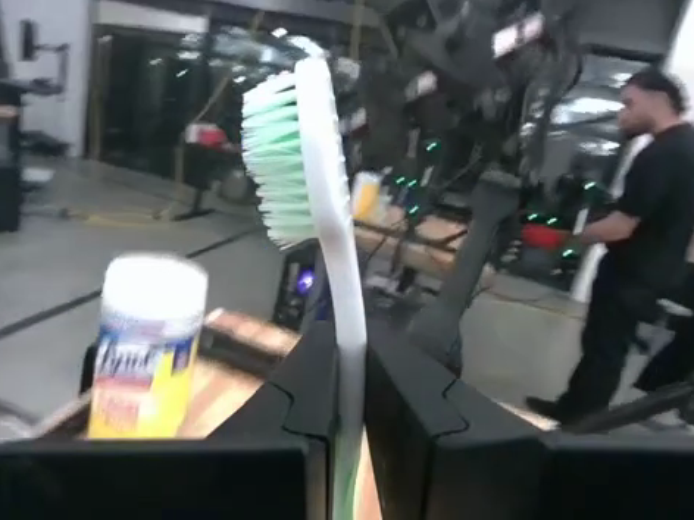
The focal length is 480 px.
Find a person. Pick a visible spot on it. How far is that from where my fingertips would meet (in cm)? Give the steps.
Where the fingertips would meet: at (350, 343), depth ≈ 11.0 cm
Person: at (641, 241), depth ≈ 190.0 cm
Forward = object depth - fingertip depth = 190.0 - 11.0 = 179.0 cm
Right of the fingertips ≈ 134.3 cm
Down from the fingertips ≈ -9.3 cm
Straight-line distance = √(forward² + right² + down²) = √(179.0² + 134.3² + (-9.3)²) = 224.0 cm
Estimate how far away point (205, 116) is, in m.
4.801
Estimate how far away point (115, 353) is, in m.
0.475
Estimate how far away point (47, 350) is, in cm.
214.9
